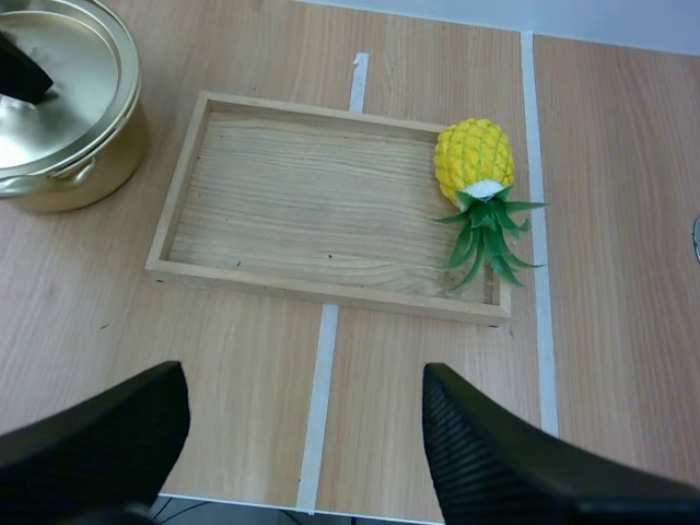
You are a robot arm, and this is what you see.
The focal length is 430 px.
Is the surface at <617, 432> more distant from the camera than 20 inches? no
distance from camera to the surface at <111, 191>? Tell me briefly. Maybe 13.1 inches.
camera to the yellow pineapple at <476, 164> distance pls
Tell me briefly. About 11.7 inches.
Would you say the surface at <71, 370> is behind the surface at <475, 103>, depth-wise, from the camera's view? no
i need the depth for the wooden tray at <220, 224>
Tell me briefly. Looks like 12.9 inches.
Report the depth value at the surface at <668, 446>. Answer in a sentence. It's roughly 11.9 inches from the lens.
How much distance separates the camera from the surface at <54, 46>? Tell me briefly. 11.6 inches from the camera.
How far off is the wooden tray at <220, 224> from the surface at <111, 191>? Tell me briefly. Roughly 3.7 inches in a straight line.
